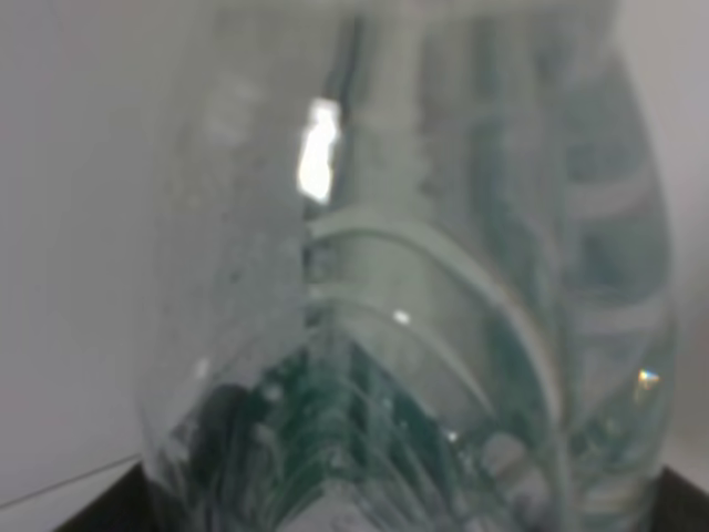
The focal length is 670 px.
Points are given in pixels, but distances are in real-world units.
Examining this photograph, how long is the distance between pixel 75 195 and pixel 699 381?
9.69 inches

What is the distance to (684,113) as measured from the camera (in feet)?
0.686

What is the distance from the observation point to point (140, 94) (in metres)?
0.266

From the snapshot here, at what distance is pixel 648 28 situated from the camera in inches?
8.35

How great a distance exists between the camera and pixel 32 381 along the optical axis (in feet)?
0.990

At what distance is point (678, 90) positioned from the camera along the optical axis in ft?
0.684

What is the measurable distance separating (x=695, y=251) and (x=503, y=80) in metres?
0.096

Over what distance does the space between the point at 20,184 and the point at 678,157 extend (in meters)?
0.242

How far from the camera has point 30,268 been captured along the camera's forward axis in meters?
0.283

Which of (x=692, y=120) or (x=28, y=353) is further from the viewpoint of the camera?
(x=28, y=353)

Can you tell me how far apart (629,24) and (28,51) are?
0.209 meters

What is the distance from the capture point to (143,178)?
0.275 m

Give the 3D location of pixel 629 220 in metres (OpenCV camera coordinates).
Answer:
(0.102, -0.016, 0.251)

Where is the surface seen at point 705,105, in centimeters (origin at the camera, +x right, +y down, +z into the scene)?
(10.4, -4.6, 20.1)

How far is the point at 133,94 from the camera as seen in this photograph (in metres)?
0.266

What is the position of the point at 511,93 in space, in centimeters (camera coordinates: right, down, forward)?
(6.2, -6.6, 26.5)

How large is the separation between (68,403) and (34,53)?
153mm

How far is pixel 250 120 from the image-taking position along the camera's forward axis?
0.896 feet
